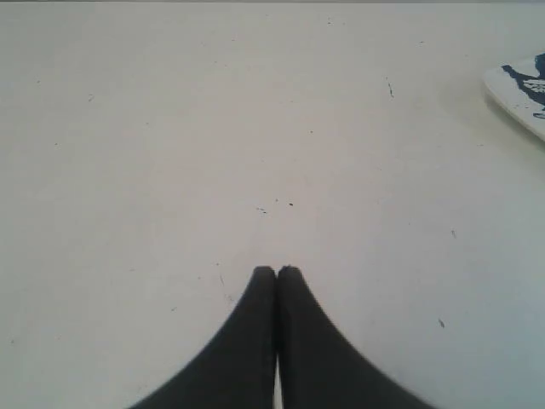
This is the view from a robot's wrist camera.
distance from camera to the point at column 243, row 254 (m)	0.291
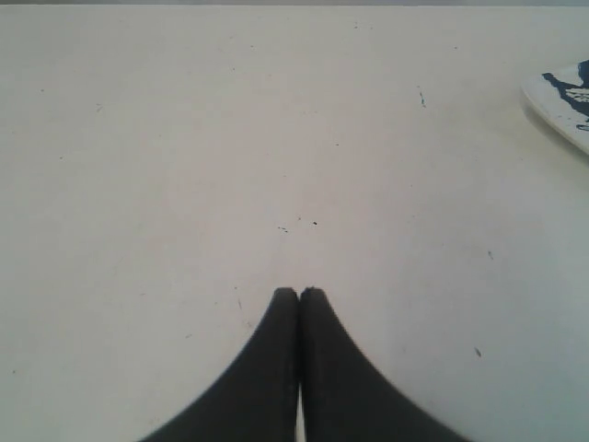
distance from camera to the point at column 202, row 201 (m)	0.347
